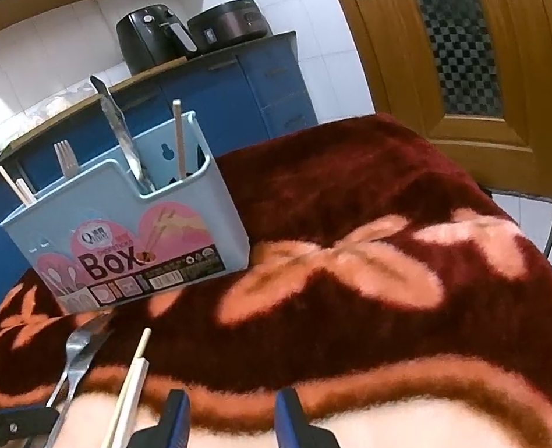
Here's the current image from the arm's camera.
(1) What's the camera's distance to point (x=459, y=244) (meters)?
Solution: 0.212
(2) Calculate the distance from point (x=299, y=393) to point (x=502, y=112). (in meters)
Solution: 1.459
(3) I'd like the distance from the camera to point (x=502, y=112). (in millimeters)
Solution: 1165
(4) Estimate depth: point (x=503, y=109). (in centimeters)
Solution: 115.6
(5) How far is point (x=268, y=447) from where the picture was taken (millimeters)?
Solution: 130
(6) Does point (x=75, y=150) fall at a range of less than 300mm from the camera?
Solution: No
